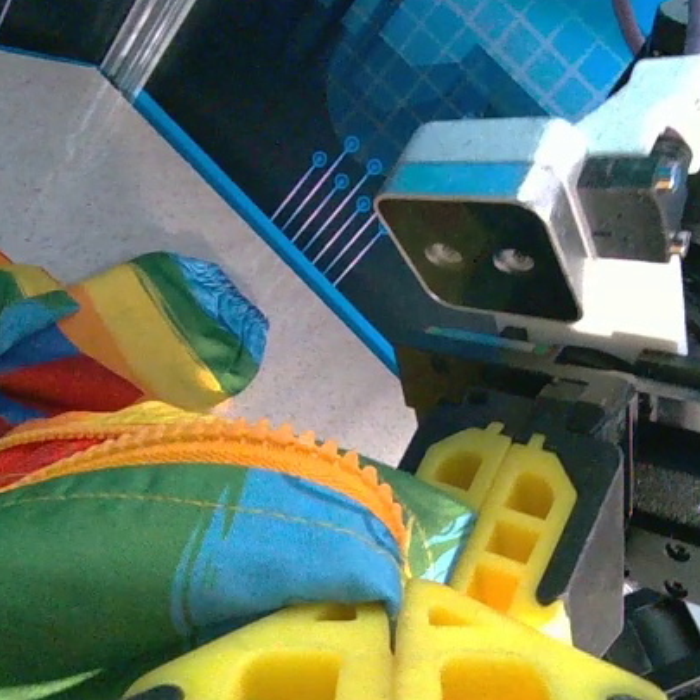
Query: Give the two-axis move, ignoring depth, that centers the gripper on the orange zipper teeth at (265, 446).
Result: Left: 1.8 cm and up: 2.1 cm
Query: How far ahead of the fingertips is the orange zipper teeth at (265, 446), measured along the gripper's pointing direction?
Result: 1.2 cm
